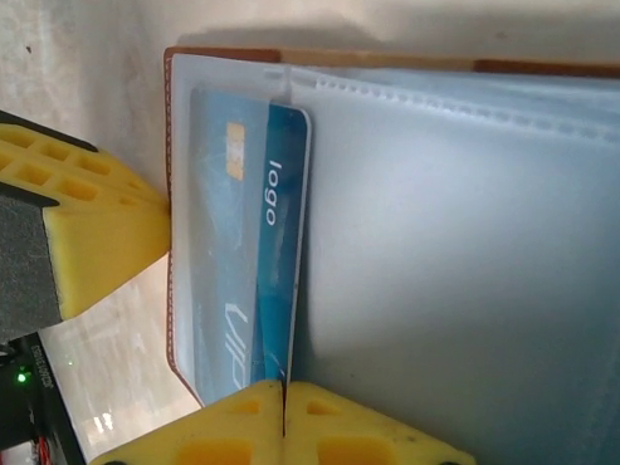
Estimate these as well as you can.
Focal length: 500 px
For this image, determine the depth of the surface at 354,353. -> 8.8 centimeters
how far between the surface at 370,35 and the surface at 304,171 -> 2.6 centimeters
Distance of the surface at 354,353 relative to the surface at 428,347? -> 1.7 centimeters
Work out how far the surface at 345,148 is from the camera's viewpoint. -> 8.4 centimeters
